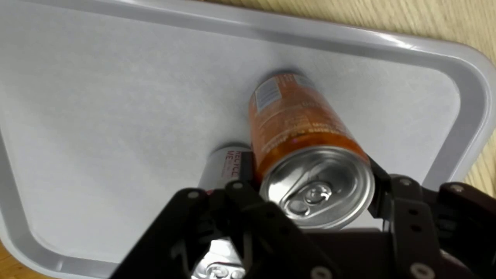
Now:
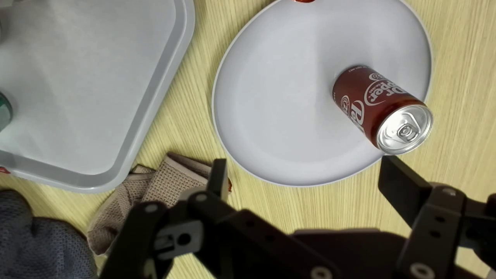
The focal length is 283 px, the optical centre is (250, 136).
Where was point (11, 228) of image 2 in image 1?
out of view
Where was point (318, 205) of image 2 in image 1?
out of view
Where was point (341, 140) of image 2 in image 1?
out of view
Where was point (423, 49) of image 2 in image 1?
out of view
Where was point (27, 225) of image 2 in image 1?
out of view
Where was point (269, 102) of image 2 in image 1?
out of view
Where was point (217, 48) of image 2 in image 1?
out of view
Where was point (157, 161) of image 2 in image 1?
hidden
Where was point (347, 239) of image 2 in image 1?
on the gripper
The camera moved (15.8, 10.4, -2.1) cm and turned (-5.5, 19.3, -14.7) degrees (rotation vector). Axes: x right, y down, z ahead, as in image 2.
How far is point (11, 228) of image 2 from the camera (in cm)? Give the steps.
Match in image 1: out of view, so can't triangulate
Depth: about 35.6 cm
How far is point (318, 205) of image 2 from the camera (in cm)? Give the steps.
Match in image 1: out of view, so can't triangulate
Depth: about 46.5 cm
